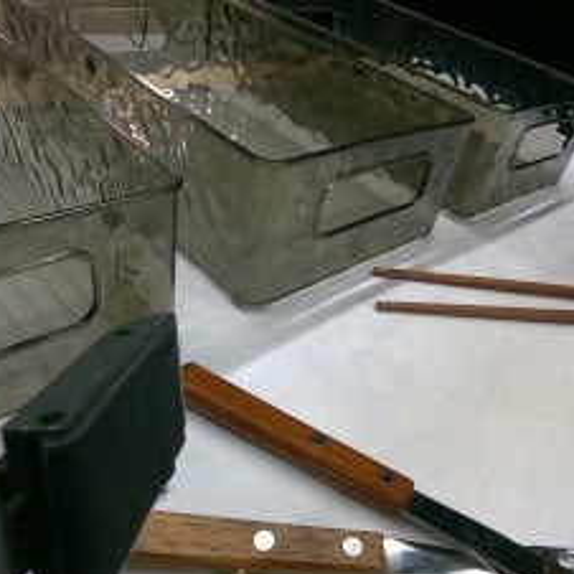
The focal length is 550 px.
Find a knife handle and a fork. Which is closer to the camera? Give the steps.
Knife handle: at (217, 400), depth ≈ 20.2 cm
Fork: at (184, 539), depth ≈ 16.0 cm
Compare the depths: 16.0 < 20.2
Answer: fork
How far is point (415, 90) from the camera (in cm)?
32.5
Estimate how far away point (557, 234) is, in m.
0.387
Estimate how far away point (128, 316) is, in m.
0.201
